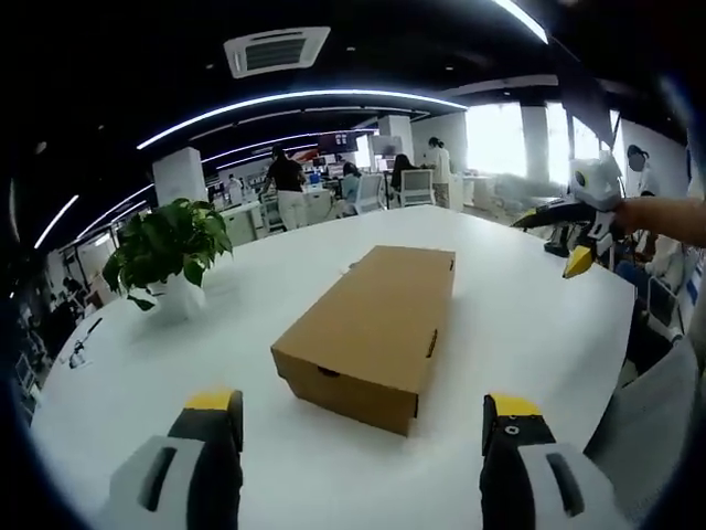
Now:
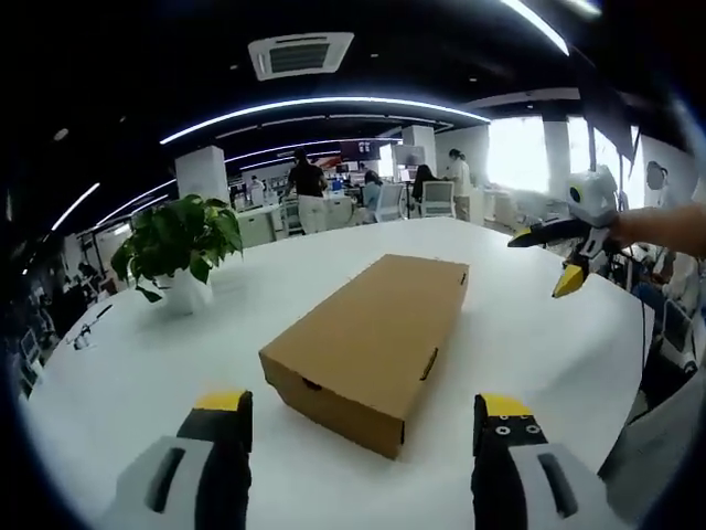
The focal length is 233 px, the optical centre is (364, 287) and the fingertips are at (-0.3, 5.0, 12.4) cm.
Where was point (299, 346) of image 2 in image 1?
[309, 338]
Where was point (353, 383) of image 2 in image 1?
[366, 367]
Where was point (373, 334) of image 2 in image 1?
[376, 321]
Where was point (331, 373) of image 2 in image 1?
[344, 360]
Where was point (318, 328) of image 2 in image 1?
[323, 321]
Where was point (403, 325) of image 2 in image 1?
[402, 311]
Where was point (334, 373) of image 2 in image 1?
[347, 360]
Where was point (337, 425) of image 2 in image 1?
[348, 409]
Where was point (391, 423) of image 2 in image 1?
[404, 399]
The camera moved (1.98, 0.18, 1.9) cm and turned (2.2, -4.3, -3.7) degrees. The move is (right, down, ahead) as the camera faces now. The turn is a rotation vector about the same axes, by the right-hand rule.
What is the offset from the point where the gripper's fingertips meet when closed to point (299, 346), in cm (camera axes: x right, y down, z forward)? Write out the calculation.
In image 1: (309, 338)
Lens distortion: small
Without the rotation = (309, 338) rotated by (-2.2, 4.3, 3.7) degrees = (323, 344)
Shift in x = 323 - 299 = 24 px
Pixels from centre = 323 - 364 = -41 px
Depth = (focal length * move right - pixels from centre * move ahead) / shift = (233 * 1.98 - (-41) * 1.9) / 24 = (461.34 - (-77.9)) / 24 = 539.24 / 24 = 22.5 cm
Right of the camera ≈ -6.5 cm
Down from the camera ≈ 5.9 cm
From the fingertips = (right, down, depth) - fingertips = (-6.5, 5.9, 22.5) - (-0.3, 5.0, 12.4) = (-6.2, 0.9, 10.1) cm
Would the fingertips close on that exact spot? no
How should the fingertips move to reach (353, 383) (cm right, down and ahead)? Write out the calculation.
In image 1: (366, 367)
Lens distortion: small
Without the rotation = (366, 367) rotated by (-2.2, 4.3, 3.7) degrees = (378, 378)
Shift in x = 378 - 353 = 25 px
Pixels from centre = 378 - 364 = 14 px
Depth = (focal length * move right - pixels from centre * move ahead) / shift = (233 * 1.98 - 14 * 1.9) / 25 = (461.34 - 26.6) / 25 = 434.74 / 25 = 17.4 cm
Right of the camera ≈ -0.8 cm
Down from the camera ≈ 7.6 cm
From the fingertips = (right, down, depth) - fingertips = (-0.8, 7.6, 17.4) - (-0.3, 5.0, 12.4) = (-0.5, 2.6, 5.0) cm
Would the fingertips close on that exact spot? no
